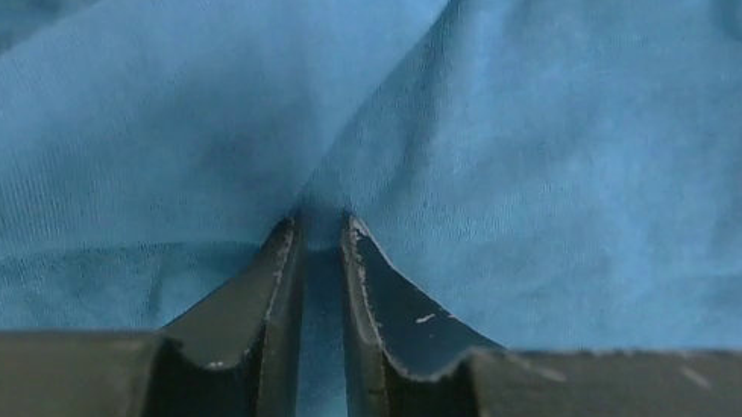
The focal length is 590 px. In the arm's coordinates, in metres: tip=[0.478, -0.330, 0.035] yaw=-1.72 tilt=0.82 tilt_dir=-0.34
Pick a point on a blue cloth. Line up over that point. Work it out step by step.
Blue cloth: at (131, 31)
Going straight down, the gripper lands at: (319, 233)
Gap right in the image ≈ -0.041 m
Gap up in the image ≈ 0.046 m
Image right, in the arm's axes = (cos(yaw), sin(yaw)) = (cos(-1.72), sin(-1.72)) = (-0.149, -0.989)
Image up, in the arm's axes = (-sin(yaw), cos(yaw)) = (0.989, -0.149)
Move = gap right * image right + gap up * image up = -0.041 * (-0.149, -0.989) + 0.046 * (0.989, -0.149) = (0.052, 0.034) m
Target = tip + move = (0.478, -0.330) + (0.052, 0.034) = (0.530, -0.296) m
Distance to move = sqrt(0.052^2 + 0.034^2) = 0.062 m
Already lined up (within 0.02 m)? 0.062 >= 0.02, so no
